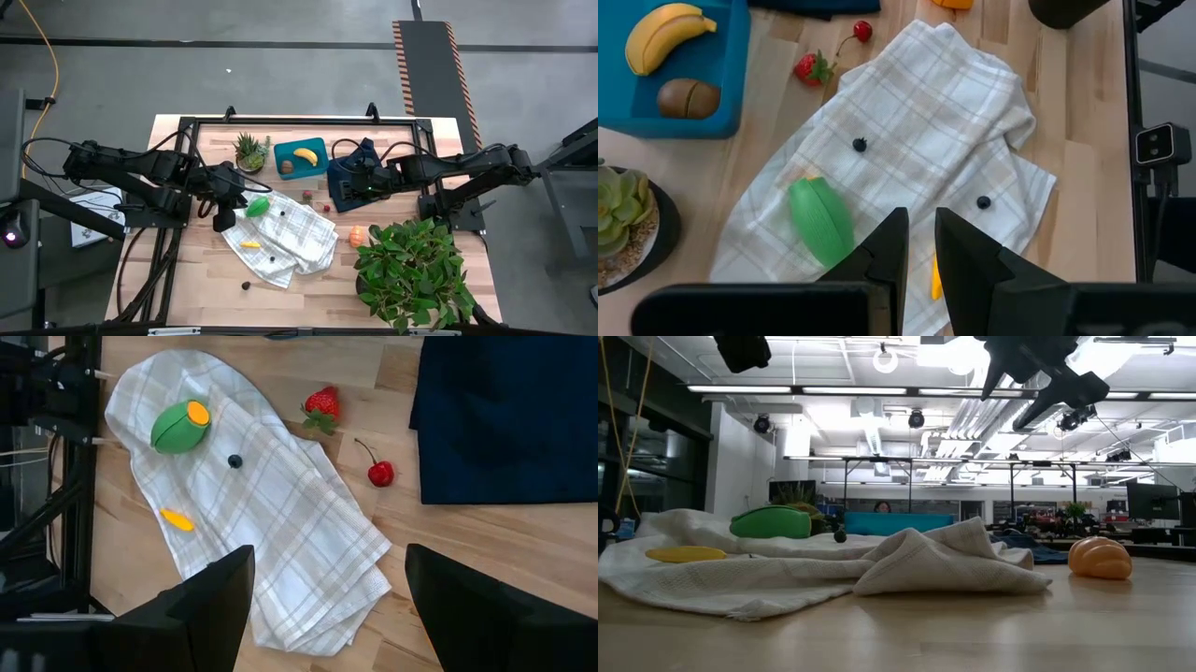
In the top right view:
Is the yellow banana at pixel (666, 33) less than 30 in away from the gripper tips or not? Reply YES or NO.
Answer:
YES
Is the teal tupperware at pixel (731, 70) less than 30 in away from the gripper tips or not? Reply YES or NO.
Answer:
YES
